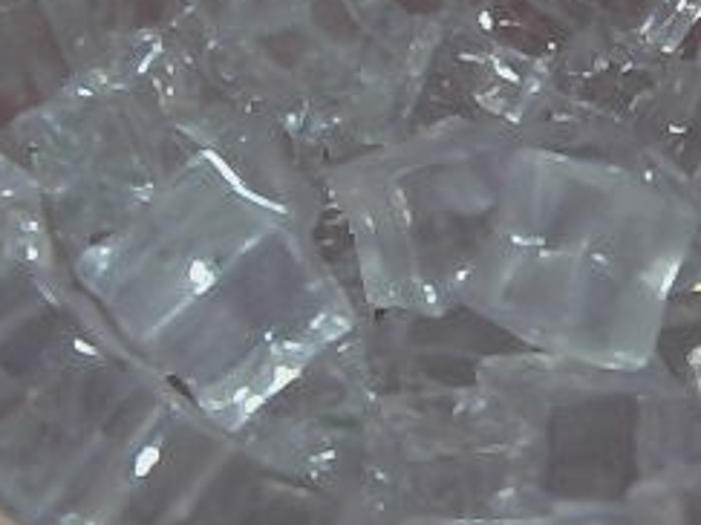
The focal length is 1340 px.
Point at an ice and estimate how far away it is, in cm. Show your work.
Location: (575, 266)
Edge pixels: (494, 227), (668, 290)
Apparent span = √((668 − 494)² + (290 − 227)²) = 185 px
Physical span ≈ 2.5 cm
Distance from the camera = focal length × physical span / apparent span = 1340 × 2.5 / 185 = 18.1 cm
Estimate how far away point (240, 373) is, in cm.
16.2
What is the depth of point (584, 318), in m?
0.176
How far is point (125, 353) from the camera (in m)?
0.157
